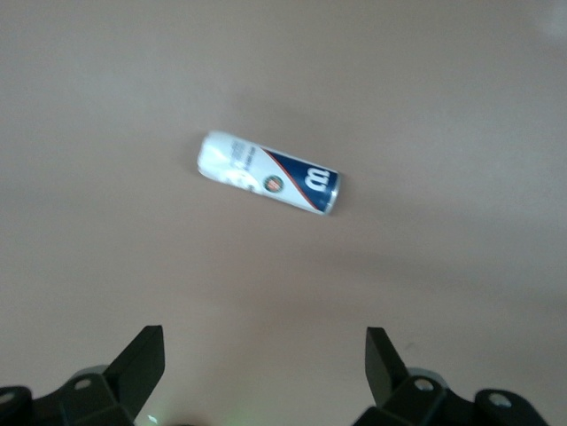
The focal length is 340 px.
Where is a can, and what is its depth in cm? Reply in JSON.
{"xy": [231, 160], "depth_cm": 50.7}
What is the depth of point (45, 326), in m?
0.625
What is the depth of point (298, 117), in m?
0.569
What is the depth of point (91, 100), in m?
0.552
